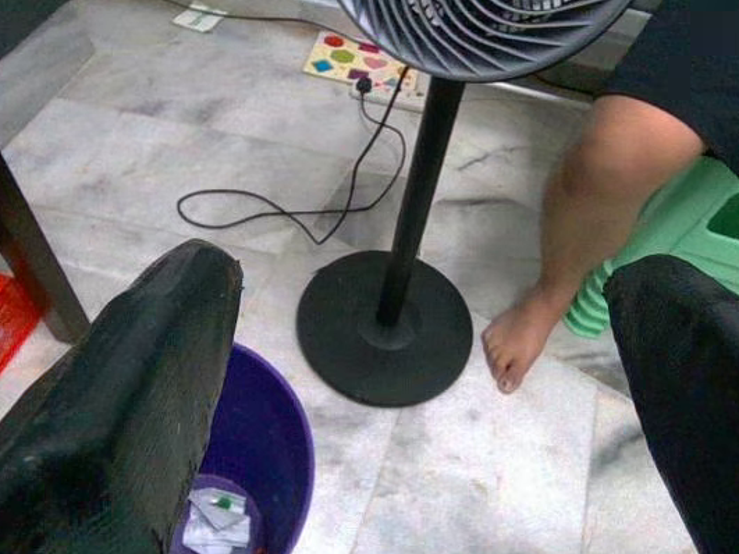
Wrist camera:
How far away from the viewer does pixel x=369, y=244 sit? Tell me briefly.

Along the camera's viewing axis, pixel x=369, y=244 is 105.0 cm out.

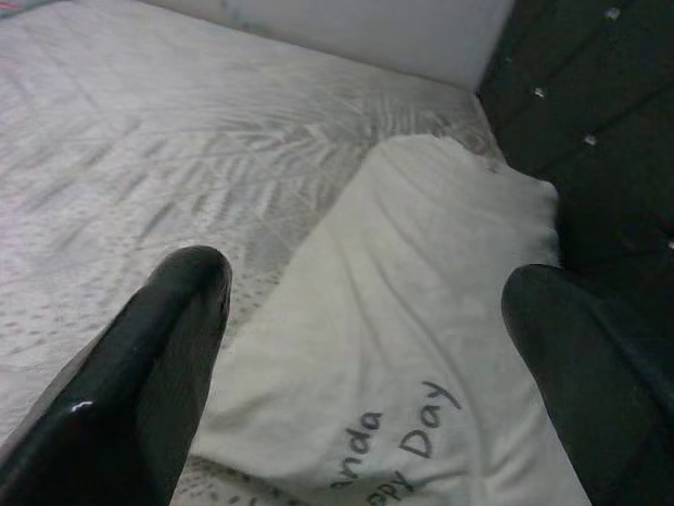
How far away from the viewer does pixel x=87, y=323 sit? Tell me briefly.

Along the camera's viewing axis, pixel x=87, y=323 is 48.5 cm out.

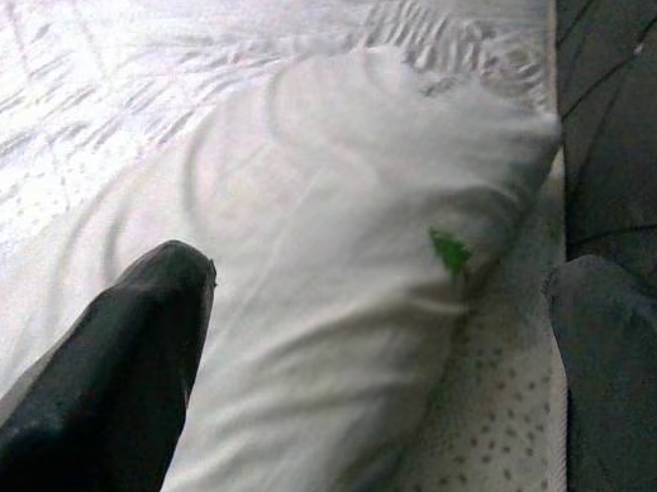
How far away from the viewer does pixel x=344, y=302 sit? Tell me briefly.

Along the camera's viewing axis, pixel x=344, y=302 is 34.0 cm out.

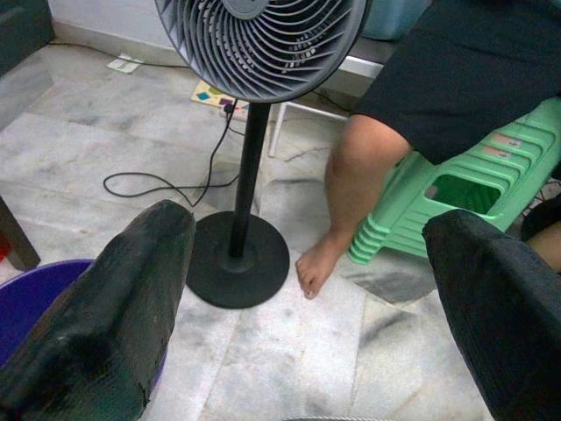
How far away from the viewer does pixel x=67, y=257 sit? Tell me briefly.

Along the camera's viewing axis, pixel x=67, y=257 is 87.0 cm out.

